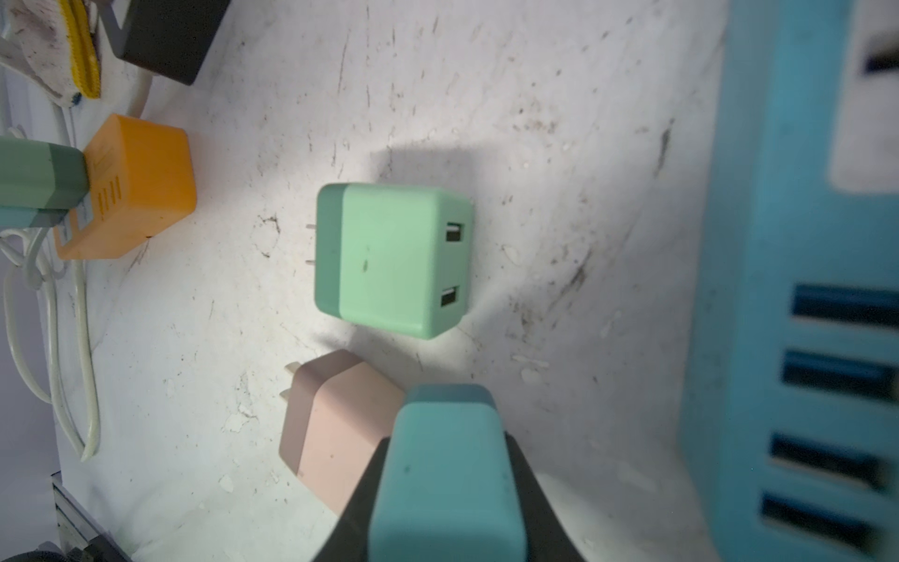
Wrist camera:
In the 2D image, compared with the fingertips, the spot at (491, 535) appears lower.
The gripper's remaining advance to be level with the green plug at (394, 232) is 2 centimeters.
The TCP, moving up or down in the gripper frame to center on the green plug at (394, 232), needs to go 6 centimeters up.
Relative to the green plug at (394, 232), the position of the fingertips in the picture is lower.
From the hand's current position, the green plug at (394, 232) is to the left.
